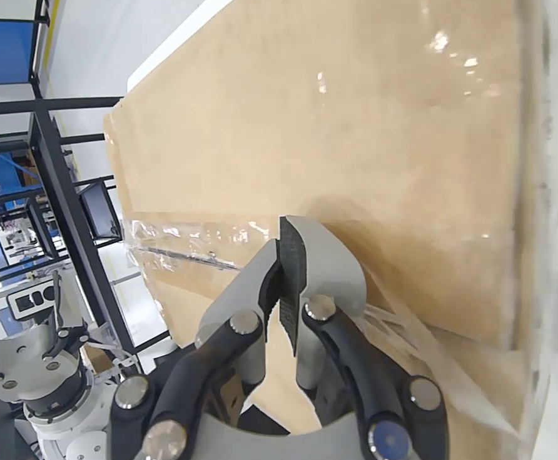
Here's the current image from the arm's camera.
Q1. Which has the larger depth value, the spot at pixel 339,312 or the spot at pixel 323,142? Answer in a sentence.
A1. The spot at pixel 323,142 is the more distant one.

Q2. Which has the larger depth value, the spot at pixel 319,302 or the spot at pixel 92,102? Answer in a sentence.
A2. The spot at pixel 92,102 is the more distant one.

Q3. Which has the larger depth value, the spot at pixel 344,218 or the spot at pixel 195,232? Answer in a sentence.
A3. The spot at pixel 195,232 is the more distant one.

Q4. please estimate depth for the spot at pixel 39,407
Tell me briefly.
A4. Roughly 31.3 centimeters from the viewpoint.

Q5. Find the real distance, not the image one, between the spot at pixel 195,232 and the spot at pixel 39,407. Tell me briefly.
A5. About 27.4 centimeters, straight-line.

